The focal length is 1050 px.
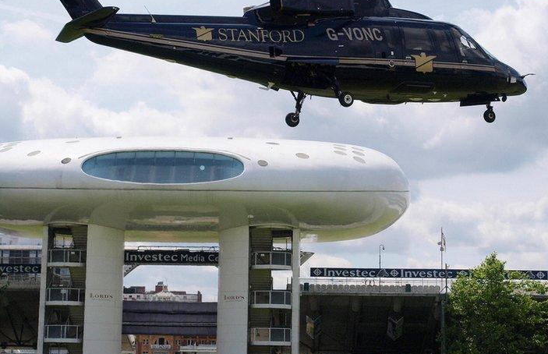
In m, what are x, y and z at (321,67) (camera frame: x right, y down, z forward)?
(1.49, -3.44, 32.90)

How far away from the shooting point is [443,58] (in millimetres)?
35349

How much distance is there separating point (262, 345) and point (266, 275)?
551 cm

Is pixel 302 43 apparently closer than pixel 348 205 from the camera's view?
Yes

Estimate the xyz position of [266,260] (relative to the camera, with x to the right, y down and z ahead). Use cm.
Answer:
(-51, 607, 7664)

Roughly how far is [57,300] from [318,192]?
20514mm

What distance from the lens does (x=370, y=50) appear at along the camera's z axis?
3396cm

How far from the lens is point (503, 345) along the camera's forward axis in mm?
78670

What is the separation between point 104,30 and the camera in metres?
31.9

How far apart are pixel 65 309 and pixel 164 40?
161ft

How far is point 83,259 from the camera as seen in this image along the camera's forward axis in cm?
7640

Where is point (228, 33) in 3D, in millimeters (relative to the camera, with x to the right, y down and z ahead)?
(-1448, -4528, 33050)

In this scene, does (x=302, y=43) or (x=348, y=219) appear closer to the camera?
(x=302, y=43)

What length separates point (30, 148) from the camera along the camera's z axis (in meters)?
74.4

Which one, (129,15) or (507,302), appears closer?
(129,15)

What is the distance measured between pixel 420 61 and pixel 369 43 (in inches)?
74.4

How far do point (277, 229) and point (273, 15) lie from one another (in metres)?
45.2

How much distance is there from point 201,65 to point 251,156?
1565 inches

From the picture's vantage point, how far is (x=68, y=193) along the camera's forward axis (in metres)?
71.1

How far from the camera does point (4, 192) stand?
72286mm

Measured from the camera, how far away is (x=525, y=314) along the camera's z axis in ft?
261
